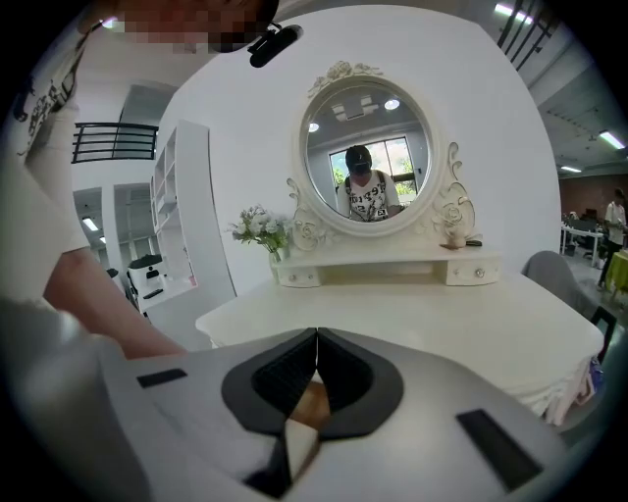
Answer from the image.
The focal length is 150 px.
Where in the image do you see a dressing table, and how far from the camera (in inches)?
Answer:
412,315, 10.5 inches
